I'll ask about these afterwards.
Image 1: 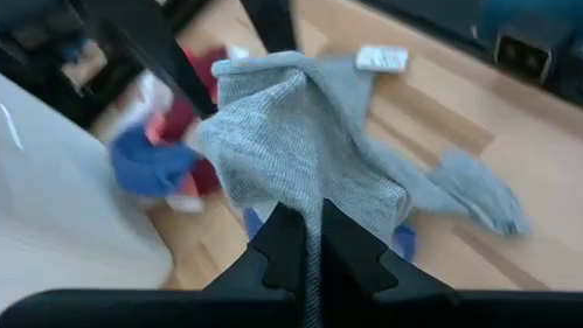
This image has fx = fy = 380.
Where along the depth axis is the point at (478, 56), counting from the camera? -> about 36.1 centimeters
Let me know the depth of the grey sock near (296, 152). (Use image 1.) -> about 10.4 centimeters
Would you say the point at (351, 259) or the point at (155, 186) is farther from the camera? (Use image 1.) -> the point at (155, 186)
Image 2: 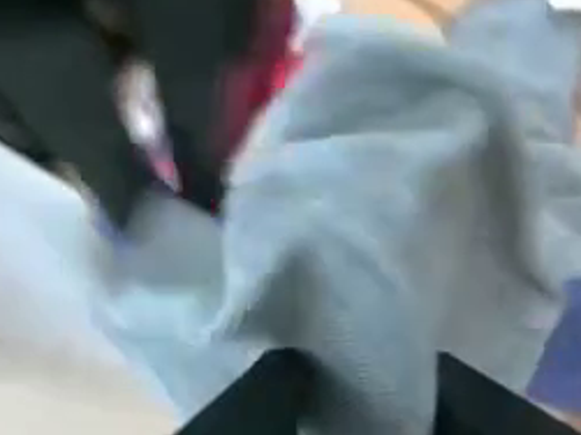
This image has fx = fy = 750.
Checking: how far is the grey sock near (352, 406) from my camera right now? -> about 9.5 centimeters
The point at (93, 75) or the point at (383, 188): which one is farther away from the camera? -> the point at (93, 75)
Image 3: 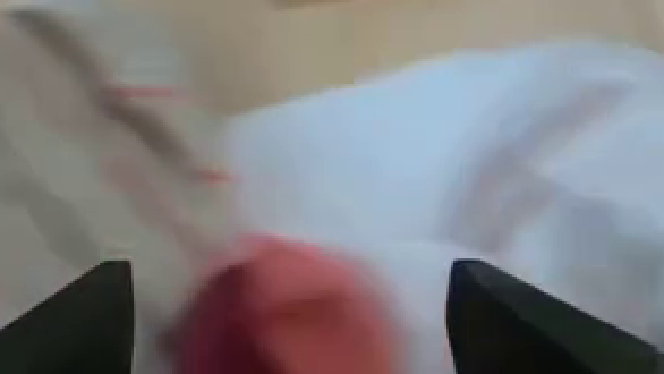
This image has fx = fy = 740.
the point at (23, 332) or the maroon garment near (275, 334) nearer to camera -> the point at (23, 332)
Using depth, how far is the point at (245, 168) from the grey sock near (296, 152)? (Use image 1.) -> about 1.4 centimeters
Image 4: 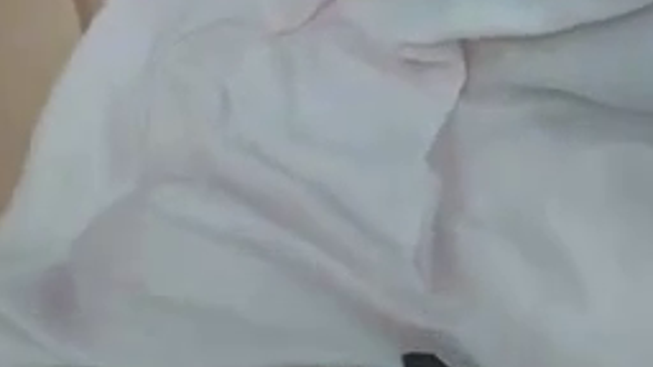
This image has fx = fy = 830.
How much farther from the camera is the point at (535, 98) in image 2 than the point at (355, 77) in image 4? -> 22.2 centimeters
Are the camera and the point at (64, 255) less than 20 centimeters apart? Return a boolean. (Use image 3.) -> true
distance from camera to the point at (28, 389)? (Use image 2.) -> about 32.6 centimeters
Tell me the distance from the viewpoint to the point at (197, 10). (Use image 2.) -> about 15.0 centimeters
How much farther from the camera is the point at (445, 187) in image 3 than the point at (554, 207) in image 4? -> 3.2 centimeters
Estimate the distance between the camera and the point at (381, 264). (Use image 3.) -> about 16.5 centimeters
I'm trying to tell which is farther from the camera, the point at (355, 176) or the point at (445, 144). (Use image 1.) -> the point at (445, 144)
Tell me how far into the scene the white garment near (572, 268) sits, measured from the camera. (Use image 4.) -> about 14.2 centimeters
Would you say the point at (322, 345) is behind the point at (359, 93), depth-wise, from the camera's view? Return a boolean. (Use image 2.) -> false
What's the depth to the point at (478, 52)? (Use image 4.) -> about 15.6 centimeters
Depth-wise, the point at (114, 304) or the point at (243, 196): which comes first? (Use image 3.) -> the point at (114, 304)
